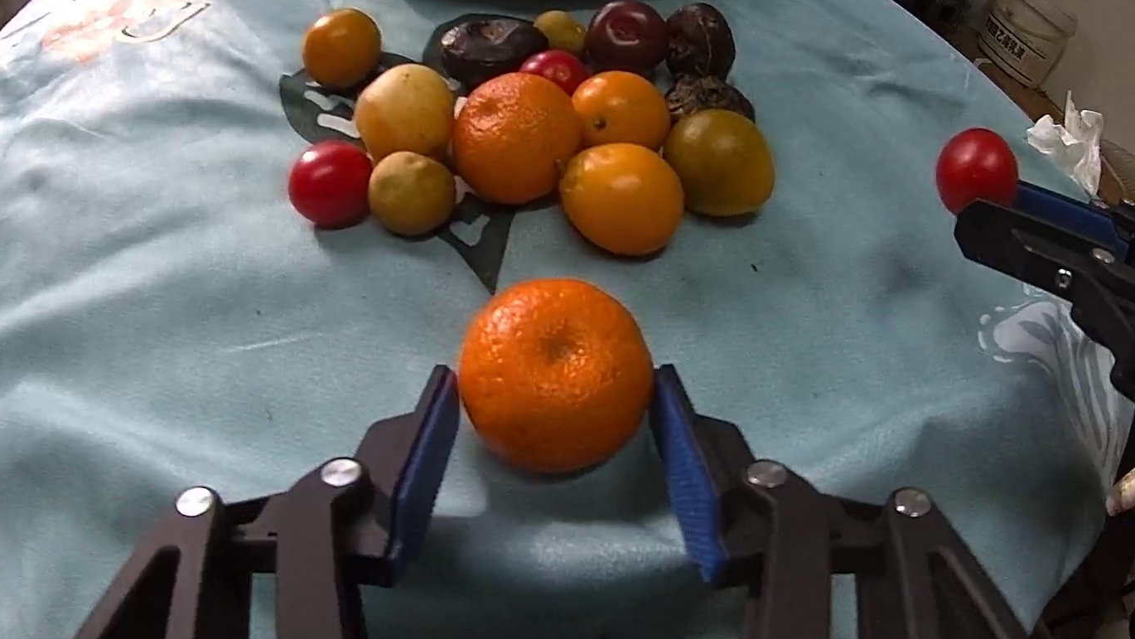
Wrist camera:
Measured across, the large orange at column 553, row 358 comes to 0.04m.
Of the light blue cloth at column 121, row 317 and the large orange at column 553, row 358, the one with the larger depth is the light blue cloth.
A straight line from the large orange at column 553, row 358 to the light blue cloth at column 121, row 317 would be 0.15m long.
